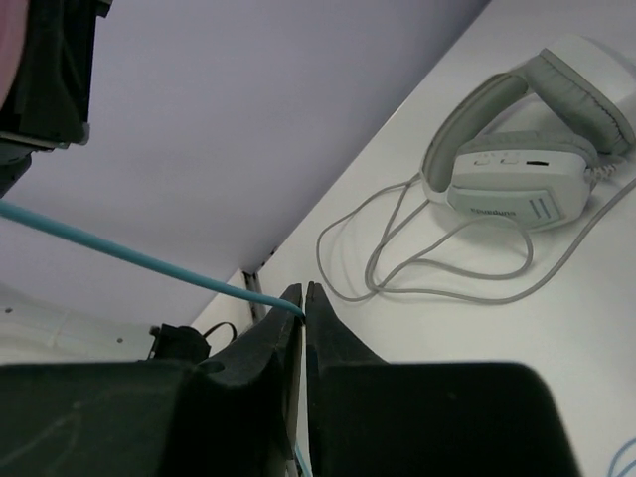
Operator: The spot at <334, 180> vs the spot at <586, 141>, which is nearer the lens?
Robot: The spot at <586, 141>.
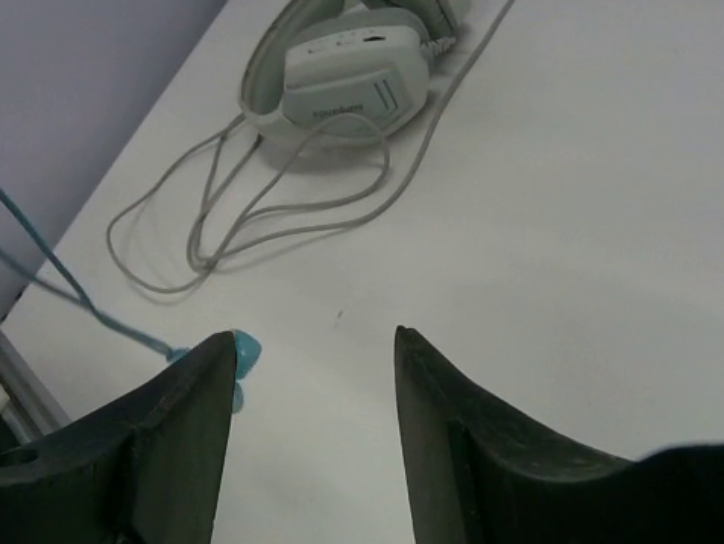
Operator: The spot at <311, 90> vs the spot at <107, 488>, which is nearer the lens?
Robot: The spot at <107, 488>.
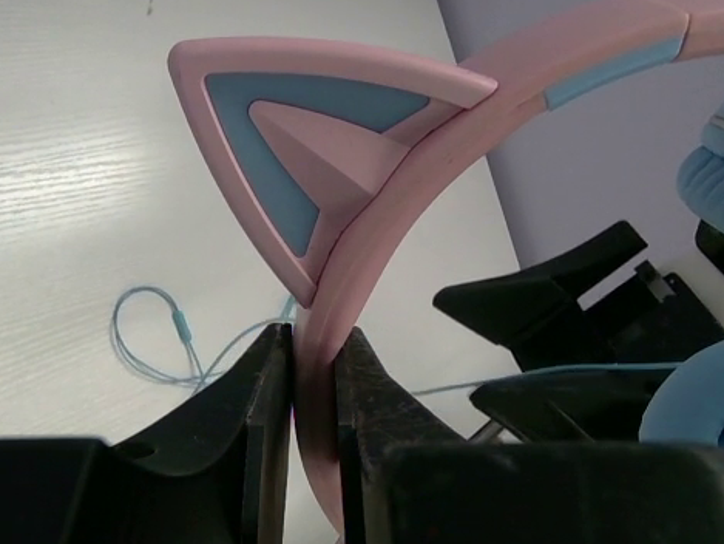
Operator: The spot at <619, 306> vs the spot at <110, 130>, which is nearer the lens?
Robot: The spot at <619, 306>.
